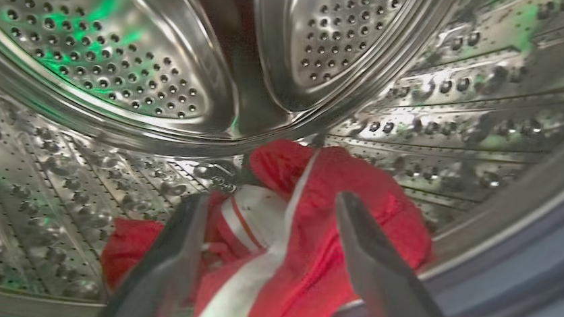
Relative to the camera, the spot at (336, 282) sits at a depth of 13.4 cm.
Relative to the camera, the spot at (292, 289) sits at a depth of 13.1 cm.
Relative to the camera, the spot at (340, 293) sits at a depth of 13.2 cm.
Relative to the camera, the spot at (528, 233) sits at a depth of 14.0 cm.
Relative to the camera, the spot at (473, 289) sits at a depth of 14.1 cm.
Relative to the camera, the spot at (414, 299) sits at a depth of 6.6 cm.
